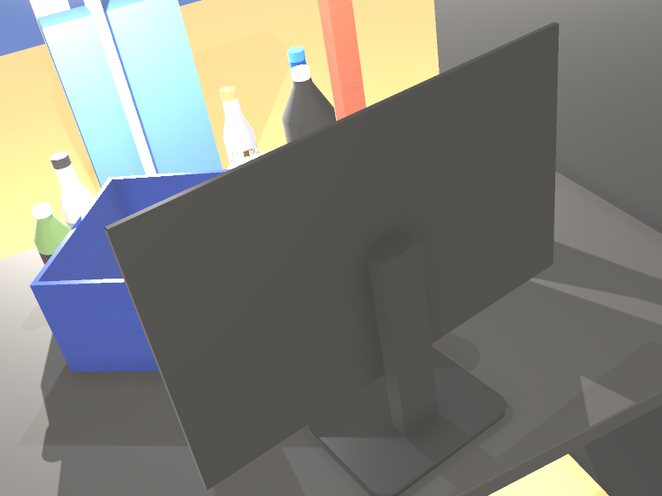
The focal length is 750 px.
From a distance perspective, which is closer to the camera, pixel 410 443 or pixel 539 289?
pixel 410 443

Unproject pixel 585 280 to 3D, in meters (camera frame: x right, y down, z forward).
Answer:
(0.388, 0.050, 1.140)

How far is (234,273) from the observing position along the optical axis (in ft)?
2.307

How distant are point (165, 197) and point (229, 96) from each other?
23.0 cm

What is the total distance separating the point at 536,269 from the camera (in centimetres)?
100.4

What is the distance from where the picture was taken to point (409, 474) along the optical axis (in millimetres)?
887

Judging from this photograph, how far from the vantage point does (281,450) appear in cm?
95.9

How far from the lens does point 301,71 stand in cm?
117.4

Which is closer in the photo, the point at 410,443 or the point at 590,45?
the point at 410,443

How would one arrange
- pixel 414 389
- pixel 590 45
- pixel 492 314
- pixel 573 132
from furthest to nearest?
pixel 573 132 → pixel 590 45 → pixel 492 314 → pixel 414 389

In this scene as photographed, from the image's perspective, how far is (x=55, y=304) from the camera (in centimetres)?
106.5

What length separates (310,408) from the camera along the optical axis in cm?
84.5

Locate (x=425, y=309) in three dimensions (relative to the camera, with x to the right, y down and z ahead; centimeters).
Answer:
(10.8, 7.0, 85.3)

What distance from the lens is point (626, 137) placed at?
3.937 ft

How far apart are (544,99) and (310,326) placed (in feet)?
1.254

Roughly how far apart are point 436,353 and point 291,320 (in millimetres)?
340

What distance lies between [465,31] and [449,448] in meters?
0.933

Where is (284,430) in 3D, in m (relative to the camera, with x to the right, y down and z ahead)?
(-0.052, 0.204, 0.833)

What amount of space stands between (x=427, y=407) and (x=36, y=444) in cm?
54.1

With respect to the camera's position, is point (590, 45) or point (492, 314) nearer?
point (492, 314)

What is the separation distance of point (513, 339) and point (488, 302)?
121 millimetres

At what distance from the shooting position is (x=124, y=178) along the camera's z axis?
1279 mm

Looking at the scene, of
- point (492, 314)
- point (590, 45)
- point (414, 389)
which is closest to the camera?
point (414, 389)
